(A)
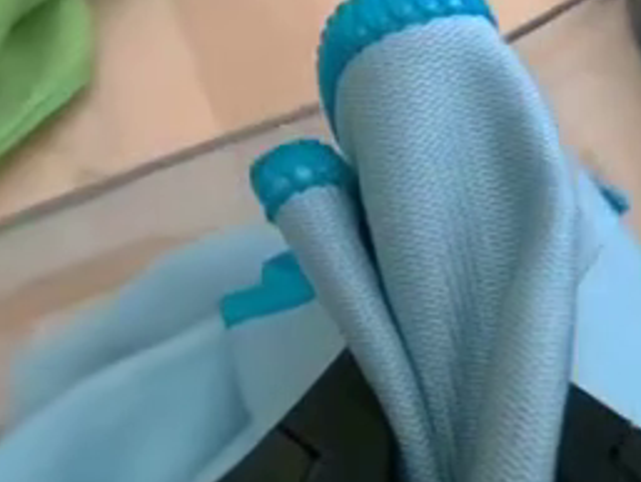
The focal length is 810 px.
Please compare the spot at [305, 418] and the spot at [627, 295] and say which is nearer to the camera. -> the spot at [305, 418]
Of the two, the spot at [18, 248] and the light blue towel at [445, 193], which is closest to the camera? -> the light blue towel at [445, 193]
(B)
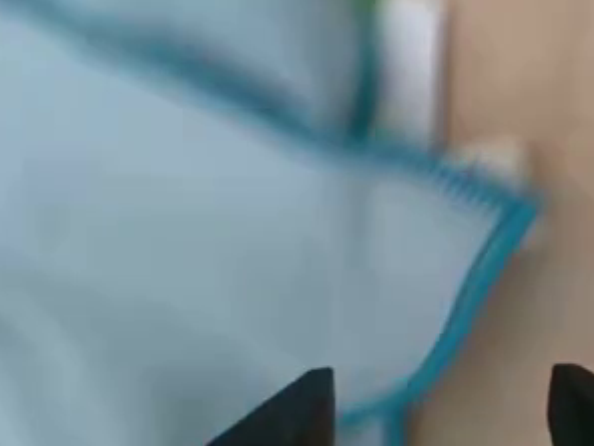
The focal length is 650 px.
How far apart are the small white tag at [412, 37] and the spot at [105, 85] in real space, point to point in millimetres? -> around 94mm
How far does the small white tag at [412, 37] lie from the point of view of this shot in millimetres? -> around 138mm
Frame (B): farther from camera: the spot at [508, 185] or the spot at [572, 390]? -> the spot at [508, 185]
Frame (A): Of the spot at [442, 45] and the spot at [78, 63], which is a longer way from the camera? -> the spot at [78, 63]
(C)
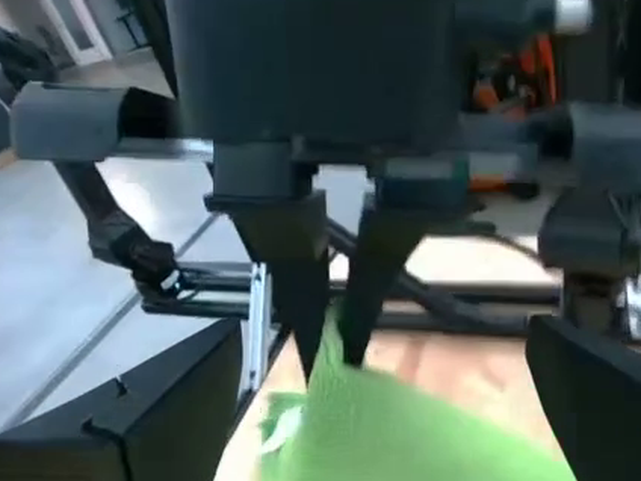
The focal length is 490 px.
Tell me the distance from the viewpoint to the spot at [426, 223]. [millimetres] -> around 128mm
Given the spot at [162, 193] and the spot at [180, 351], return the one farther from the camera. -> the spot at [162, 193]
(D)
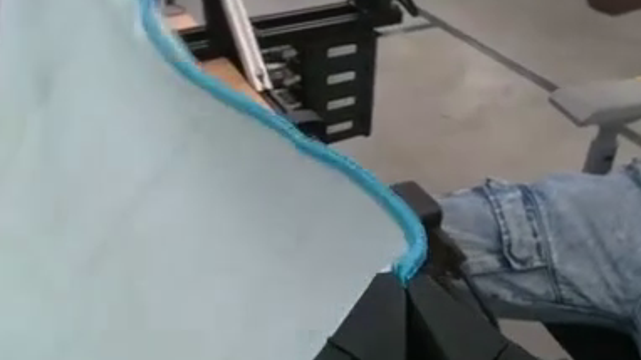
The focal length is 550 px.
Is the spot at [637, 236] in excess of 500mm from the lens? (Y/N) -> Y
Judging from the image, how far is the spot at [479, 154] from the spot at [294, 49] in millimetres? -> around 1401mm
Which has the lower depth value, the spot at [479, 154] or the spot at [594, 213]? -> the spot at [594, 213]
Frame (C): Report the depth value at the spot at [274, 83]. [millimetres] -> around 86mm
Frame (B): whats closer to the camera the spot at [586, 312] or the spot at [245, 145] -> the spot at [586, 312]
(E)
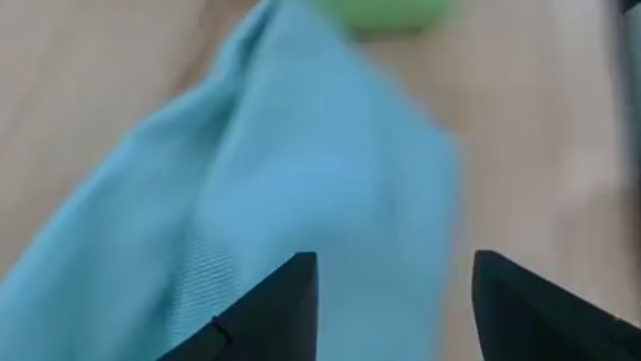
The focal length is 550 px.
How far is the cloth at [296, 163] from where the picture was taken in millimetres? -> around 172mm
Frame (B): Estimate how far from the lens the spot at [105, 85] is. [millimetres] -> around 192mm
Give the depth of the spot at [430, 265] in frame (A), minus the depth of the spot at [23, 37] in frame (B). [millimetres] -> -124mm
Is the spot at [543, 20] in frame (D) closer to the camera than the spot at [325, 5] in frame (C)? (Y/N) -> N
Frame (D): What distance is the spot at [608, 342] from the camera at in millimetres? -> around 687mm
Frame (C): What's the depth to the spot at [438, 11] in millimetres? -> around 77mm
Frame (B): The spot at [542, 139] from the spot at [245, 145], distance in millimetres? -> around 73mm
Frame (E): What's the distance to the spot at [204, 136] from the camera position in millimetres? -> around 176mm
